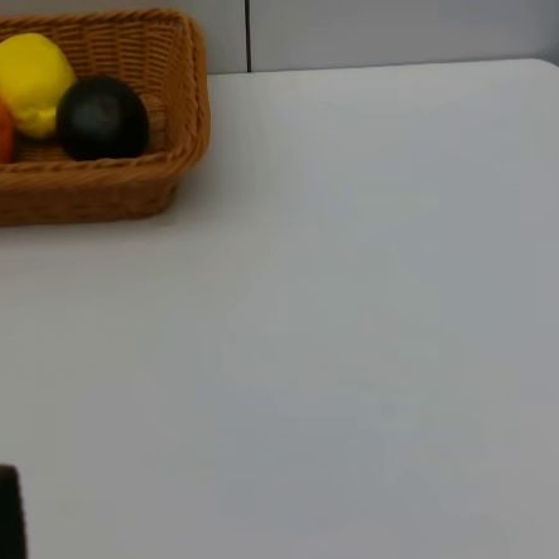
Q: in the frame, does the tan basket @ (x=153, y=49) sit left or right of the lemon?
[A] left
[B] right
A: B
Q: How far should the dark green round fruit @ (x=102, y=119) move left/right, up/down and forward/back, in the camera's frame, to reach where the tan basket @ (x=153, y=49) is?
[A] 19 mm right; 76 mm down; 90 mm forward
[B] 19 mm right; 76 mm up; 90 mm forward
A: B
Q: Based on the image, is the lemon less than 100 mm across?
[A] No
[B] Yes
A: B
